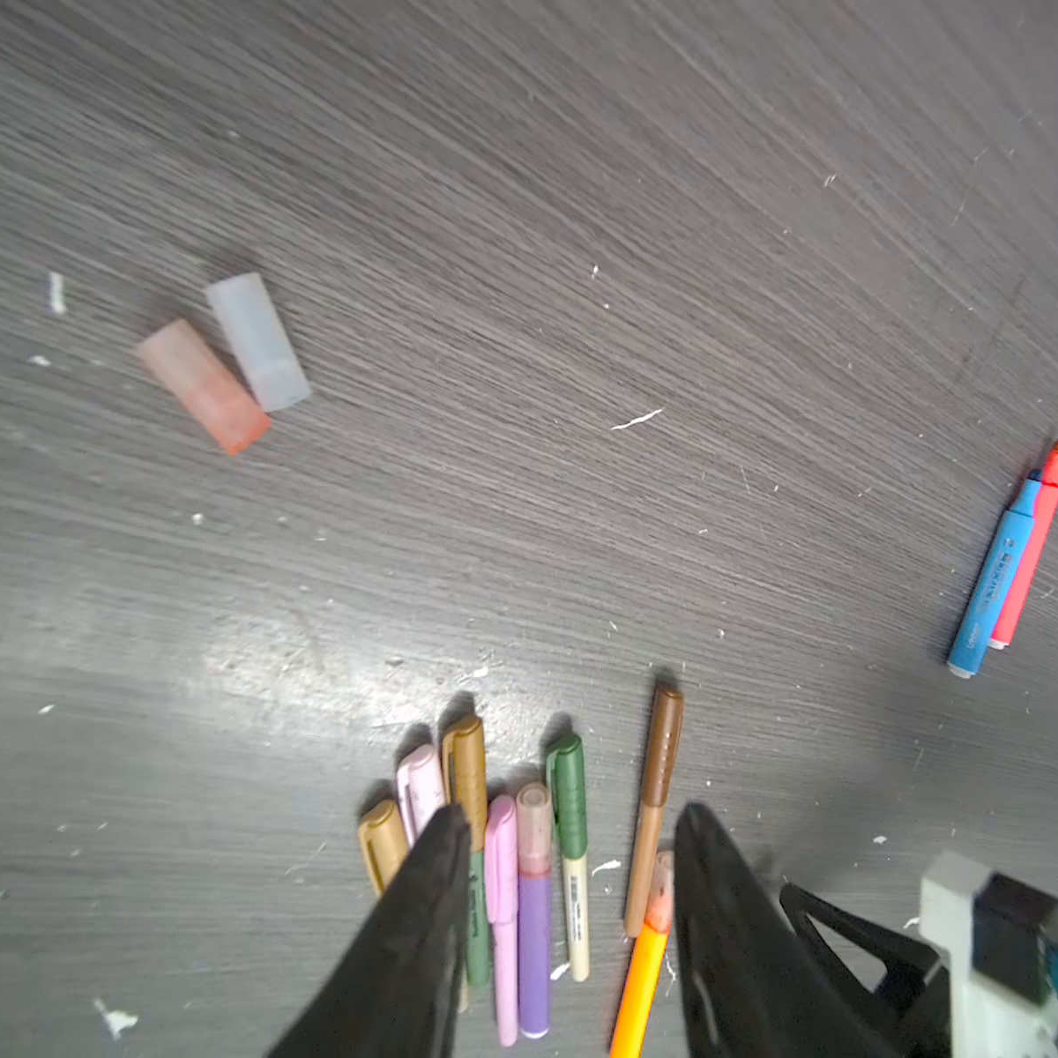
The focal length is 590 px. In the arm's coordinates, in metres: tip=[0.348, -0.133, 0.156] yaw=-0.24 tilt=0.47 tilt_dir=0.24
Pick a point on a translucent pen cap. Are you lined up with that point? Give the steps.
Translucent pen cap: pixel (237, 299)
Where the gripper would land: (406, 560)
Gap right in the image: about -0.044 m
Gap up in the image: about 0.084 m
Image right, in the arm's axes = (cos(yaw), sin(yaw)) = (cos(-0.24), sin(-0.24)) = (0.971, -0.238)
Image up, in the arm's axes = (-sin(yaw), cos(yaw)) = (0.238, 0.971)
Move = gap right * image right + gap up * image up = -0.044 * (0.971, -0.238) + 0.084 * (0.238, 0.971) = (-0.023, 0.092) m
New position = tip + move = (0.348, -0.133) + (-0.023, 0.092) = (0.325, -0.041) m
Distance to move = sqrt((-0.023)^2 + 0.092^2) = 0.095 m
Lined up (within 0.02 m)? 0.095 >= 0.02, so no
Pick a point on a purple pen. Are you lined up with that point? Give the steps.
Purple pen: pixel (531, 802)
Where the gripper would land: (406, 560)
Gap right in the image: about 0.046 m
Gap up in the image: about -0.112 m
Image right, in the arm's axes = (cos(yaw), sin(yaw)) = (cos(-0.24), sin(-0.24)) = (0.971, -0.238)
Image up, in the arm's axes = (-sin(yaw), cos(yaw)) = (0.238, 0.971)
Move = gap right * image right + gap up * image up = 0.046 * (0.971, -0.238) + (-0.112) * (0.238, 0.971) = (0.018, -0.120) m
New position = tip + move = (0.348, -0.133) + (0.018, -0.120) = (0.366, -0.253) m
Distance to move = sqrt(0.018^2 + (-0.120)^2) = 0.121 m
Lined up (within 0.02 m)? 0.121 >= 0.02, so no
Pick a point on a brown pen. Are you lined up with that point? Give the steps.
Brown pen: pixel (666, 703)
Where the gripper would land: (406, 560)
Gap right in the image: about 0.112 m
Gap up in the image: about -0.079 m
Image right, in the arm's axes = (cos(yaw), sin(yaw)) = (cos(-0.24), sin(-0.24)) = (0.971, -0.238)
Image up, in the arm's axes = (-sin(yaw), cos(yaw)) = (0.238, 0.971)
Move = gap right * image right + gap up * image up = 0.112 * (0.971, -0.238) + (-0.079) * (0.238, 0.971) = (0.090, -0.103) m
New position = tip + move = (0.348, -0.133) + (0.090, -0.103) = (0.438, -0.236) m
Distance to move = sqrt(0.090^2 + (-0.103)^2) = 0.137 m
Lined up (within 0.02 m)? 0.137 >= 0.02, so no
